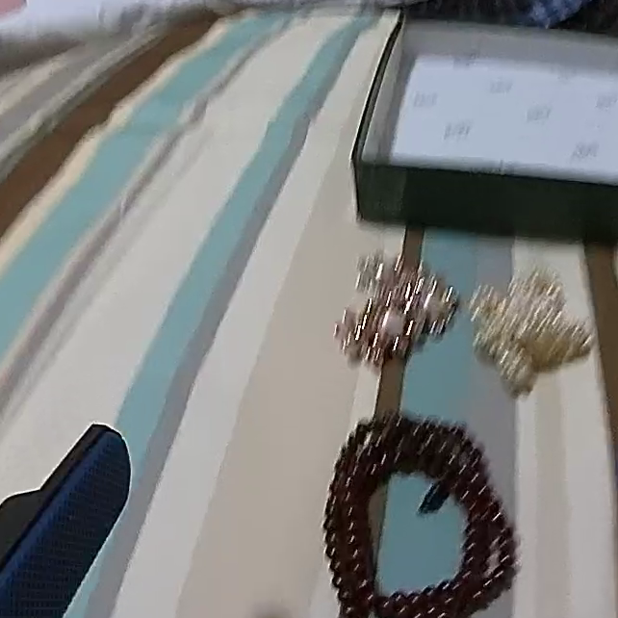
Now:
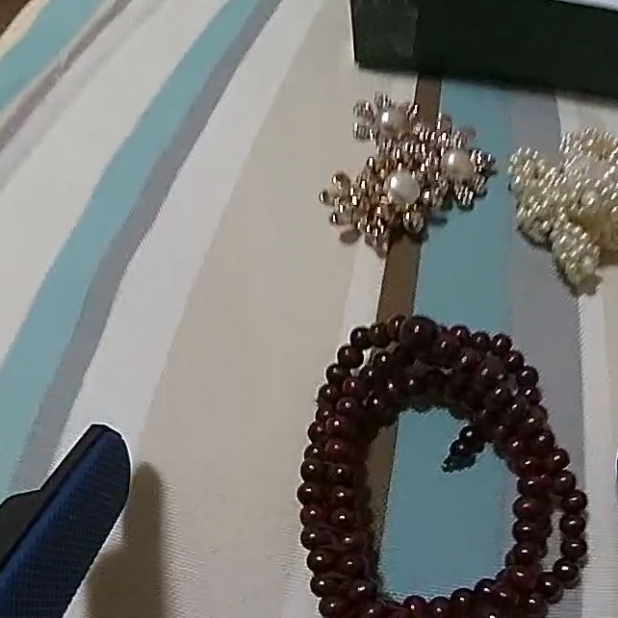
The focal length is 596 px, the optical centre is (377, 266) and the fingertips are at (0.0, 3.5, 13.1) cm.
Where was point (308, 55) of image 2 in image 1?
[320, 212]
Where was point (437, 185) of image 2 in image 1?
[417, 320]
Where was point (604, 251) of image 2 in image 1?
[537, 363]
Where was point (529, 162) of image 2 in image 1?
[486, 298]
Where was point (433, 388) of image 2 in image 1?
[413, 457]
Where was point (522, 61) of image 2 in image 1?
[489, 211]
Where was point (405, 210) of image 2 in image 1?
[394, 339]
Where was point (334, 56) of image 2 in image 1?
[340, 211]
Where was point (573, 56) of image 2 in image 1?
[530, 206]
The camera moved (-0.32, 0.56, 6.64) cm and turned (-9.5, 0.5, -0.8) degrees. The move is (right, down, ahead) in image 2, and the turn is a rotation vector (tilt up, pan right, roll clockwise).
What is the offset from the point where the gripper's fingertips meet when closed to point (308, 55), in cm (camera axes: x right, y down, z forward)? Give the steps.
Match in image 1: (320, 212)
Lens distortion: too large to triangulate
Estimated depth ≈ 21.5 cm
Right of the camera ≈ -2.6 cm
Down from the camera ≈ -8.0 cm
Offset = (right, down, depth) - fingertips = (-2.6, -8.0, 21.5) - (0.0, 3.5, 13.1) = (-2.6, -11.5, 8.4) cm
Between the fingers? no
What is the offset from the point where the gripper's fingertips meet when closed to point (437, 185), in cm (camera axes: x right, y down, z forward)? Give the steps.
Match in image 1: (417, 320)
Lens distortion: too large to triangulate
Estimated depth ≈ 16.0 cm
Right of the camera = (x - centre x) · depth / focal length = (437 - 377) · 16.0 / 596 = 1.6 cm
Down from the camera = (y - centre y) · depth / focal length = (185 - 266) · 16.0 / 596 = -2.2 cm
Offset = (right, down, depth) - fingertips = (1.6, -2.2, 16.0) - (0.0, 3.5, 13.1) = (1.6, -5.7, 2.9) cm
Between the fingers? no
